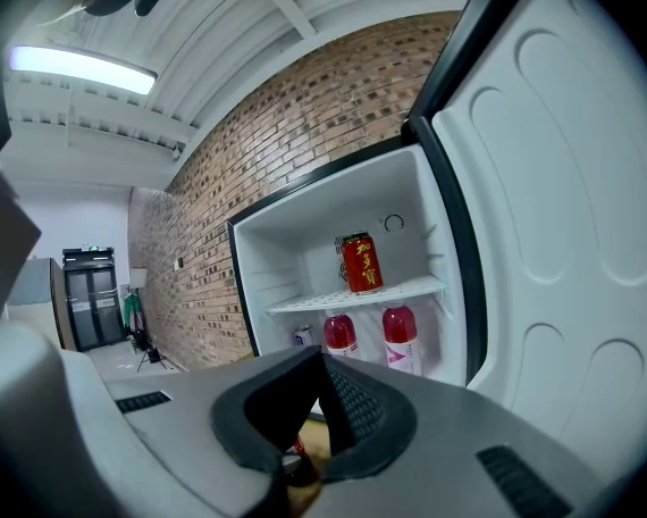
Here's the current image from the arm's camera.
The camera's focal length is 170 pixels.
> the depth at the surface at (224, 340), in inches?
The surface at (224, 340) sits about 42.3in away.
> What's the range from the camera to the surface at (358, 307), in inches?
The depth is 16.9in.
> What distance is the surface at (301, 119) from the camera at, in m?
I'd say 0.726m.
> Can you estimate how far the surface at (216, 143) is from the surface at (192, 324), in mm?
I'd say 1592mm.
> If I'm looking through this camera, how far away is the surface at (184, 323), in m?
It's 1.469m away.
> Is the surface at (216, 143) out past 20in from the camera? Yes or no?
yes
